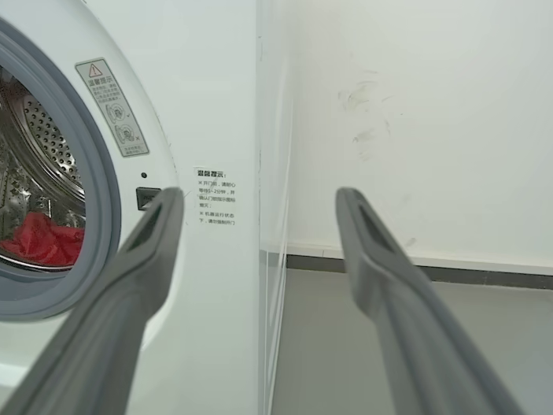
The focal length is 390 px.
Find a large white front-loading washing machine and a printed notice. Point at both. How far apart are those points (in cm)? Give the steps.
Large white front-loading washing machine: at (23, 64), depth ≈ 30.9 cm
Printed notice: at (100, 79), depth ≈ 30.8 cm
Gap across the image ≈ 6.6 cm
Depth gap = 30.9 − 30.8 = 0.1 cm
Straight-line distance = √(gap across the image² + depth gap²) = √(6.6² + 0.1²) = 6.6 cm
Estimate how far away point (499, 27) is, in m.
0.76
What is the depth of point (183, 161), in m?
0.30
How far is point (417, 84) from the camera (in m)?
0.83
